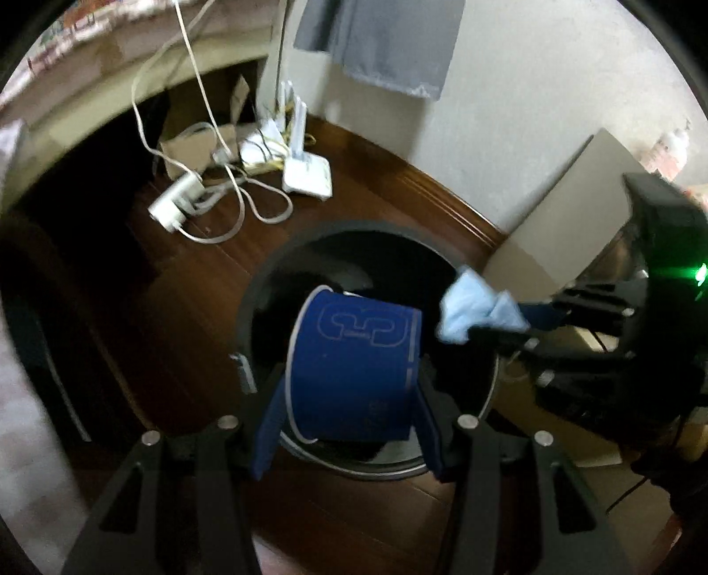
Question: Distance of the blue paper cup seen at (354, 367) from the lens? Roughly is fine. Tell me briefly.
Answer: That's 10 cm.

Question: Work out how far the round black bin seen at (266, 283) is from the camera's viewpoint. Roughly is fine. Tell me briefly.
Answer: About 23 cm.

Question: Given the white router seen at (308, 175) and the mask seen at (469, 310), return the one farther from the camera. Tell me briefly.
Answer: Farther: the white router

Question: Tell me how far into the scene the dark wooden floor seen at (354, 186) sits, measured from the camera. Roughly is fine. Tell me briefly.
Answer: Close to 64 cm.

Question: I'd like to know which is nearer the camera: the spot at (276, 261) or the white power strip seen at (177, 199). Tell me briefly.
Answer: The spot at (276, 261) is in front.

